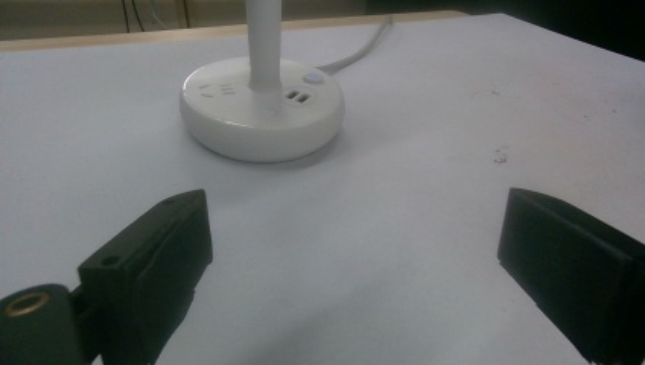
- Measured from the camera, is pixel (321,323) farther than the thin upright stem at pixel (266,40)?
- No.
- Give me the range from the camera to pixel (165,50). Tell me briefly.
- The distance from the camera to pixel (165,50) is 13.1 inches.
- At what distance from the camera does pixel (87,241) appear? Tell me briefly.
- From the lens, pixel (87,241) is about 6.2 inches away.
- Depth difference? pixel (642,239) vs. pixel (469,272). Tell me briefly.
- Pixel (642,239) sits deeper in the scene than pixel (469,272), by 1.3 inches.
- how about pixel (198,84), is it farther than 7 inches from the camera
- Yes.
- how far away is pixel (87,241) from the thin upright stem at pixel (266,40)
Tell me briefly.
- Between the thin upright stem at pixel (266,40) and pixel (87,241), the distance is 6.0 inches.
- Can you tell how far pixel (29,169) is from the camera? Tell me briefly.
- The distance between the lens and pixel (29,169) is 7.5 inches.
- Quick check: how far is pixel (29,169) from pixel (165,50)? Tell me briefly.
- Going straight from pixel (29,169) to pixel (165,50) covers 7.6 inches.
